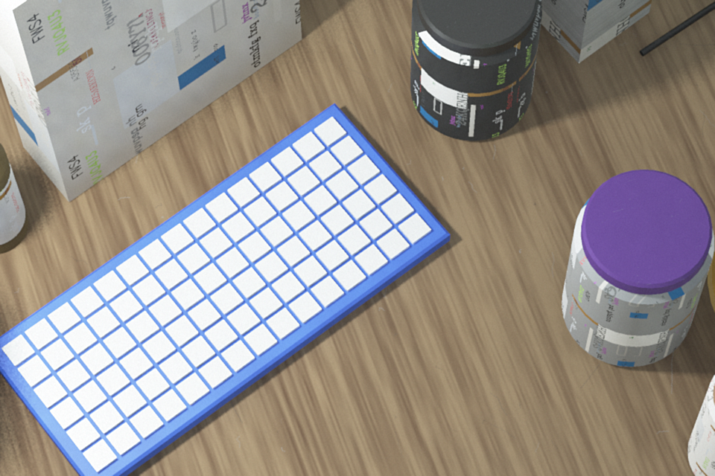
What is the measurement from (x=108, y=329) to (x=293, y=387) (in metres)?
0.13

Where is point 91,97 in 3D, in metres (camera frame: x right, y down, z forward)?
(-0.175, -0.093, 1.525)

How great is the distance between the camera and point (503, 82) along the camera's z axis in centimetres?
156.1

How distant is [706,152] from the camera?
1.63 m

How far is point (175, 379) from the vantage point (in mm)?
1551

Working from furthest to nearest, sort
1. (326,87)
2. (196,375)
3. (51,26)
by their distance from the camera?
(326,87), (196,375), (51,26)

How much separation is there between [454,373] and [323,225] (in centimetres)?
13.8

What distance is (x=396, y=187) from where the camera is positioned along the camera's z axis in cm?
161.0

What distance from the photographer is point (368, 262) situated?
1584 millimetres

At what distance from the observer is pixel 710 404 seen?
1.44 metres

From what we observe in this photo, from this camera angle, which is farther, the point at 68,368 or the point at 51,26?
the point at 68,368

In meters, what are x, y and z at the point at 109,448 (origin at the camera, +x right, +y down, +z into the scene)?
(-0.164, 0.140, 1.532)

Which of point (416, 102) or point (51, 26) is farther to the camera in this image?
point (416, 102)

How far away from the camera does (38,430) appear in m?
1.56

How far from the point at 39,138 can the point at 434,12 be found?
0.28 m

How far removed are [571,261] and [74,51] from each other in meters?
0.35

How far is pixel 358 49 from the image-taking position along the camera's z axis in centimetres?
167.1
